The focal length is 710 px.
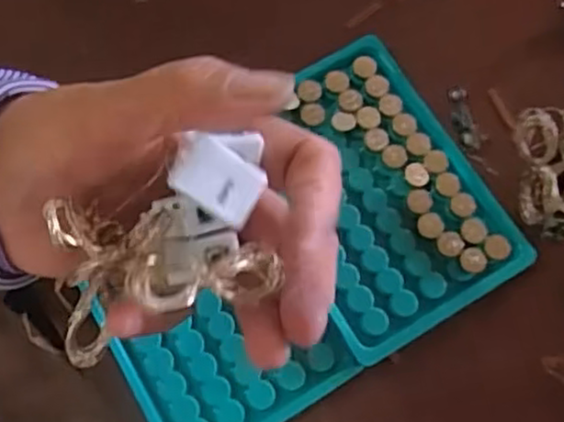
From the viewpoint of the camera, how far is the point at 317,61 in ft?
1.152

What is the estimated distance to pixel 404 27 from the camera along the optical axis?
1.202 feet

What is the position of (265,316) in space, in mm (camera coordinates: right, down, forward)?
(-6, 33, 225)

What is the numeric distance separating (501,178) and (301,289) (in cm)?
16.6

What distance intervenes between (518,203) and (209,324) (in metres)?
0.152

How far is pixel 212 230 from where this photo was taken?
0.237 metres

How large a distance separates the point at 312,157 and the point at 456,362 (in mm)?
143

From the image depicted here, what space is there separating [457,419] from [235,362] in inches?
3.92

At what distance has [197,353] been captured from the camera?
12.61 inches

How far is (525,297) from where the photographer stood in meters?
0.337

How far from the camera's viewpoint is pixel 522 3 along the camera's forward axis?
0.381m

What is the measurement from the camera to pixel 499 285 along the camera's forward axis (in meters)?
0.328

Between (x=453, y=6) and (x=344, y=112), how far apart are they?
91 mm

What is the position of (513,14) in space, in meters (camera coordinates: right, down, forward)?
(0.119, -0.103, 0.379)

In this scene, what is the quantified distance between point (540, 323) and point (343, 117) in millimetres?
129

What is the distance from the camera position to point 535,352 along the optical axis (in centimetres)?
33.1

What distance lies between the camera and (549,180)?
0.337 metres

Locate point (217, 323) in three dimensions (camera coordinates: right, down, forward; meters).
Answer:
(-0.030, 0.050, 0.322)
